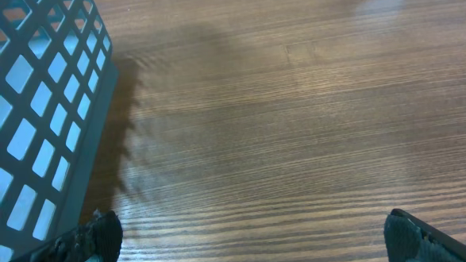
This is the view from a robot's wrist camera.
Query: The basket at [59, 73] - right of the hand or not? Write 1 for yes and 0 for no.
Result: 0
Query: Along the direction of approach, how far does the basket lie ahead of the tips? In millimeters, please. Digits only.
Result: 141
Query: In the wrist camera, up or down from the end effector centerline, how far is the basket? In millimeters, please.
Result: 24 up
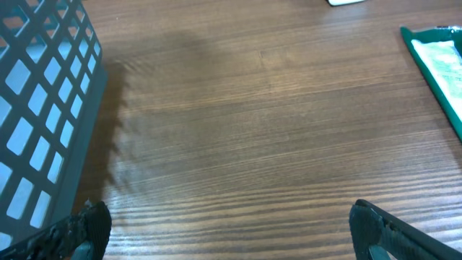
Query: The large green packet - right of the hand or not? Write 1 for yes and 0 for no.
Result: 1
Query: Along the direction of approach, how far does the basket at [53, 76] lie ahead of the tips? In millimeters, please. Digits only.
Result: 140
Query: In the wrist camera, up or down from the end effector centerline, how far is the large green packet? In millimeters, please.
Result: 36 up
